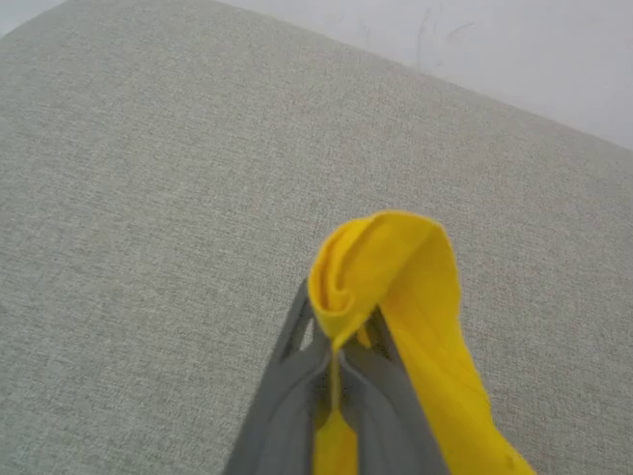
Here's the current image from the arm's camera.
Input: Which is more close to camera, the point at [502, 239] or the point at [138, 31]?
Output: the point at [502, 239]
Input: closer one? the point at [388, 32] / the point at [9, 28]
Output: the point at [388, 32]
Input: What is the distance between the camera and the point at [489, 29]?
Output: 49.5 cm
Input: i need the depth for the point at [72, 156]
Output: 23.8 cm
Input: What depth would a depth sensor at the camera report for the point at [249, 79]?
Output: 31.1 cm
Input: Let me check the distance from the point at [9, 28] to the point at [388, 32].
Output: 50.7 cm
